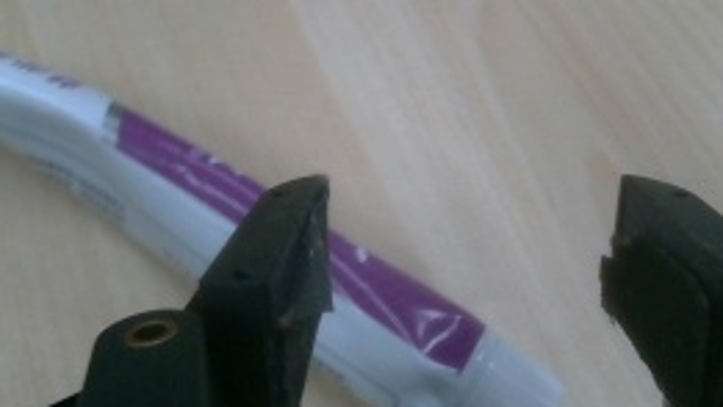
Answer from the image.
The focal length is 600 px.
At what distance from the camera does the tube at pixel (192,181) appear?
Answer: 15.0 cm
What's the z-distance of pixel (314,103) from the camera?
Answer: 19.1 cm
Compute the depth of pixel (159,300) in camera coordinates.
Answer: 17.3 cm
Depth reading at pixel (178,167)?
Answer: 15.1 cm
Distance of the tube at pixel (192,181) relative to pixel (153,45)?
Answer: 7.2 cm
